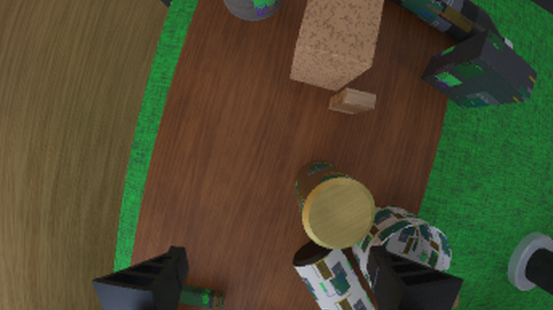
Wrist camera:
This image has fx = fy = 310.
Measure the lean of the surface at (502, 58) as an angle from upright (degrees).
90
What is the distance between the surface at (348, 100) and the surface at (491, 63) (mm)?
132
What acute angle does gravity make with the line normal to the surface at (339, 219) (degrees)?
0
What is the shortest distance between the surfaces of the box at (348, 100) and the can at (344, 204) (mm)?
57
